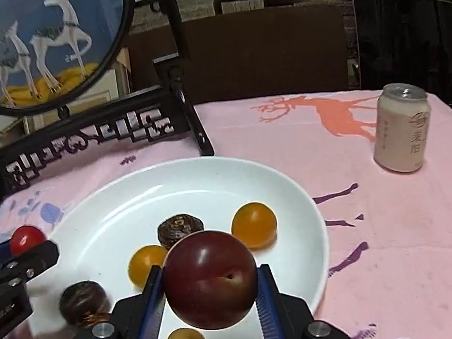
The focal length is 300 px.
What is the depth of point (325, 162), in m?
0.337
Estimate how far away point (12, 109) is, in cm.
35.7
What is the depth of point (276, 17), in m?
0.879
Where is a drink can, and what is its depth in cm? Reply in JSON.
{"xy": [401, 134], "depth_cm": 26.6}
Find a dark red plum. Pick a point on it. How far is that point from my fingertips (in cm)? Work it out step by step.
Where the fingertips would meet: at (215, 280), depth ~ 12.9 cm
Dark red plum: at (209, 287), depth ~ 10.6 cm
Forward = object depth - fingertip depth = 10.6 - 12.9 = -2.3 cm
Right of the fingertips ~ -0.2 cm
Down from the fingertips ~ -0.4 cm
Distance = sqrt(forward**2 + right**2 + down**2) = sqrt((-2.3)**2 + (-0.2)**2 + (-0.4)**2) = 2.3 cm
